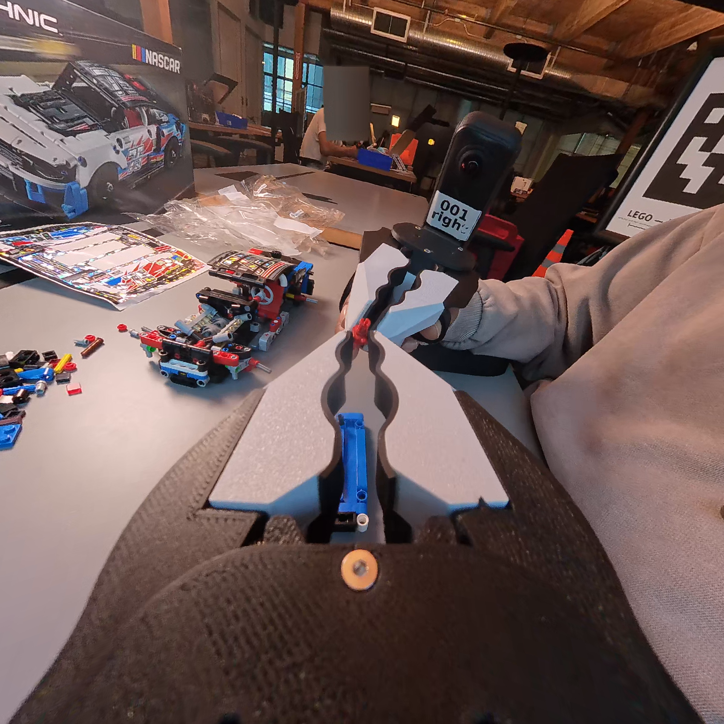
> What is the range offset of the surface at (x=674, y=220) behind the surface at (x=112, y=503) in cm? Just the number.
14
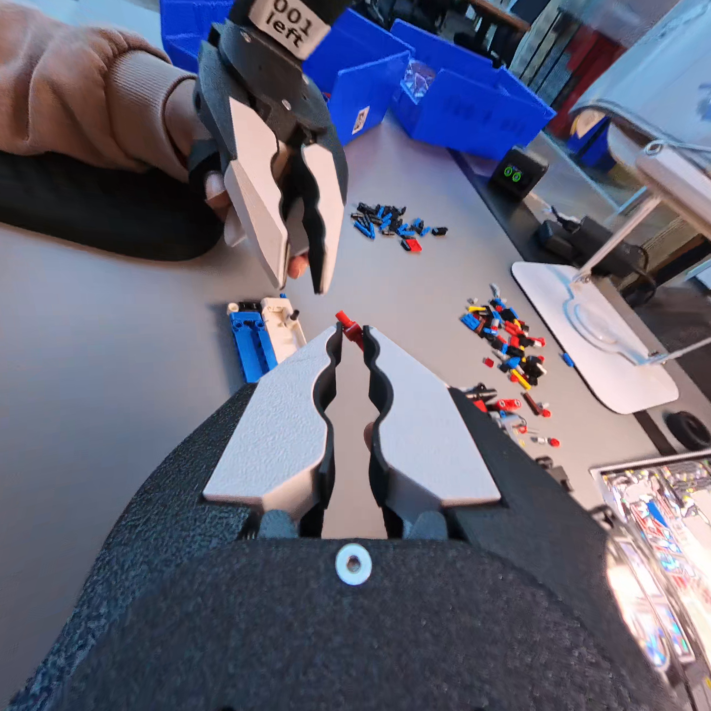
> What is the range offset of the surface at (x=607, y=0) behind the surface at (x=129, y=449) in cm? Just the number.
315
